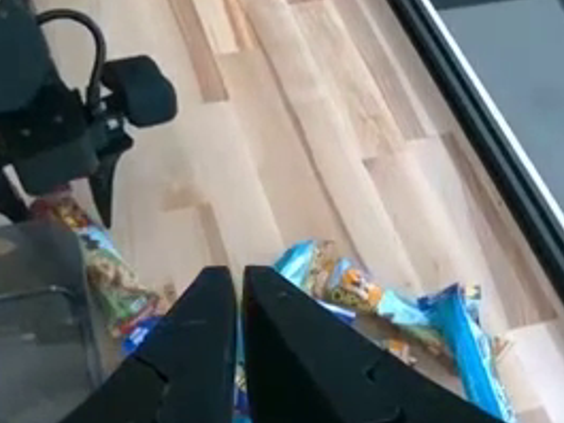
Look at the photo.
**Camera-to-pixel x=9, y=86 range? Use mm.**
330mm

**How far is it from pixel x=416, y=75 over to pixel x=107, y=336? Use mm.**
360mm

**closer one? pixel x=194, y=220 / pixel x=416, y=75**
pixel x=194, y=220

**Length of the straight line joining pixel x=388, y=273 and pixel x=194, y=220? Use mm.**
149mm

